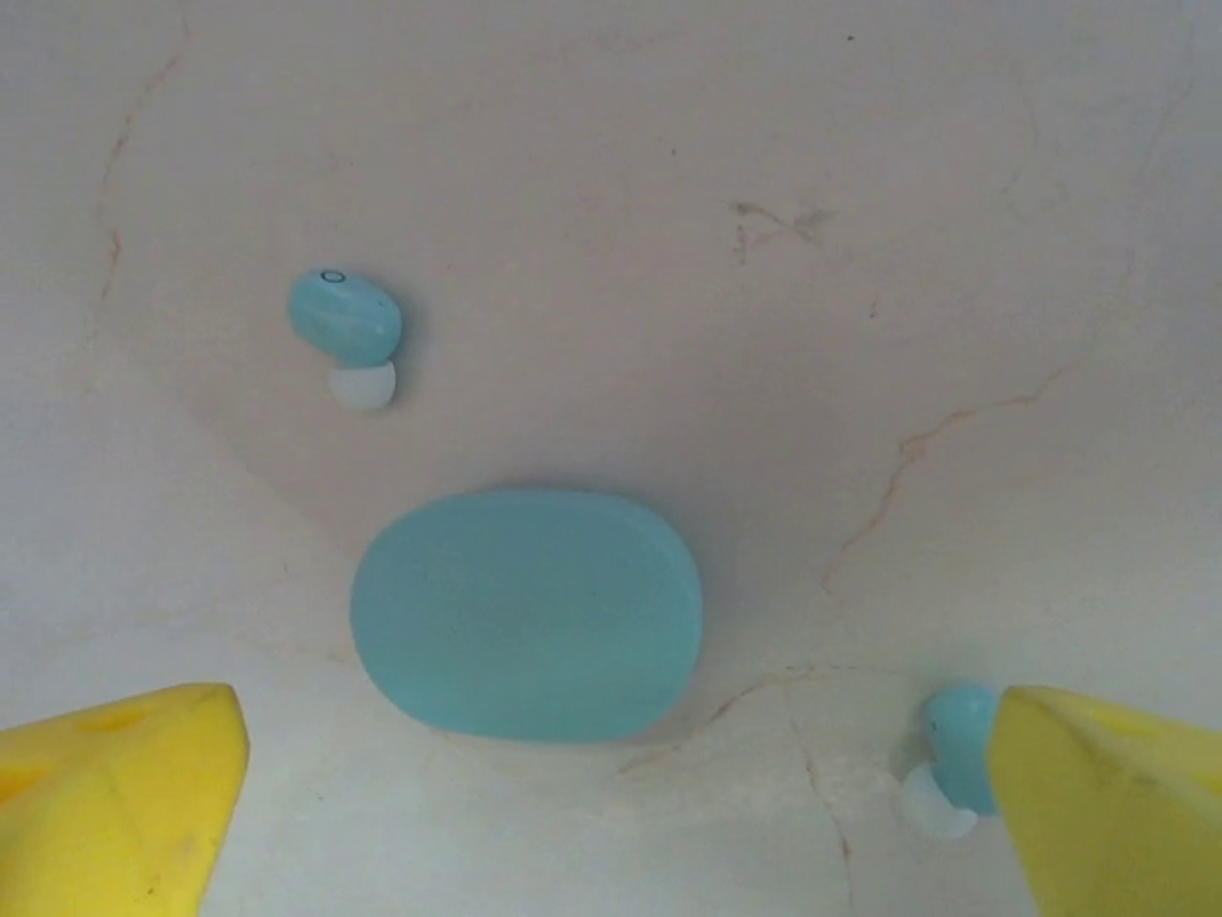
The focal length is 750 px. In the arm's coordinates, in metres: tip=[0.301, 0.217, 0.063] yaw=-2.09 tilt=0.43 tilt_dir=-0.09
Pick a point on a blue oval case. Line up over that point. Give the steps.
Blue oval case: pixel (524, 612)
Where the gripper would land: (645, 663)
Offset right in the picture ≈ -0.020 m
Offset up in the picture ≈ 0.006 m
Picture right, in the arm's axes = (cos(yaw), sin(yaw)) = (cos(-2.09), sin(-2.09)) = (-0.496, -0.868)
Picture up, in the arm's axes = (-sin(yaw), cos(yaw)) = (0.868, -0.496)
Move = offset right · picture right + offset up · picture up = -0.020 · (-0.496, -0.868) + 0.006 · (0.868, -0.496) = (0.015, 0.014) m
Target = tip + move = (0.301, 0.217) + (0.015, 0.014) = (0.316, 0.231) m
Length of the move = √(0.015² + 0.014²) = 0.021 m
Lined up before moving (within 0.02 m)? 0.021 ≥ 0.02, so no
